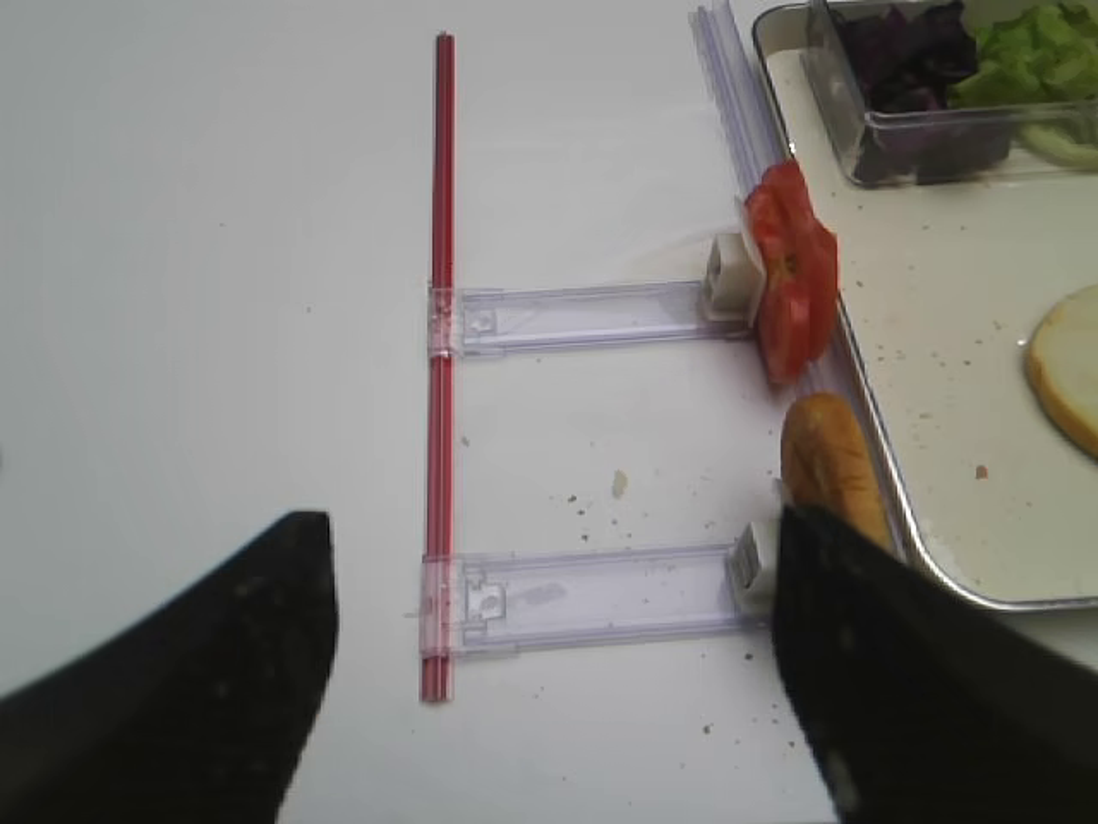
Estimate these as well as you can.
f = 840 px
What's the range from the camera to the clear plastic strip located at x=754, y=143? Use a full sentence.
From where the picture was taken, the clear plastic strip located at x=754, y=143 is about 0.472 m away.
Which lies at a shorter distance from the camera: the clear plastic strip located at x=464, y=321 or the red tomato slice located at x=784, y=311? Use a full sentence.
Between the clear plastic strip located at x=464, y=321 and the red tomato slice located at x=784, y=311, the lens is nearest to the red tomato slice.
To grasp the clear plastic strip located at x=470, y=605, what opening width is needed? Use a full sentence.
For the clear plastic strip located at x=470, y=605, the width is 0.035 m.
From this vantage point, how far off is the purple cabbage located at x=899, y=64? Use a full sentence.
The range from the camera to the purple cabbage located at x=899, y=64 is 0.467 m.
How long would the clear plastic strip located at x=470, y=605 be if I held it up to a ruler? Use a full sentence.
The longest measurement of the clear plastic strip located at x=470, y=605 is around 0.121 m.
